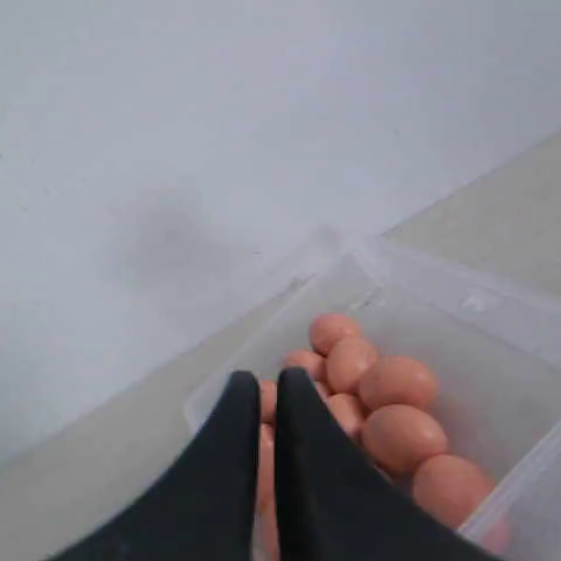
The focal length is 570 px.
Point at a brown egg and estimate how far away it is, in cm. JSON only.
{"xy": [402, 437], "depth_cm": 35.8}
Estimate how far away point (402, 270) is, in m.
0.58
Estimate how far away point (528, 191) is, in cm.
55.5
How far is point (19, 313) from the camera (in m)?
0.81
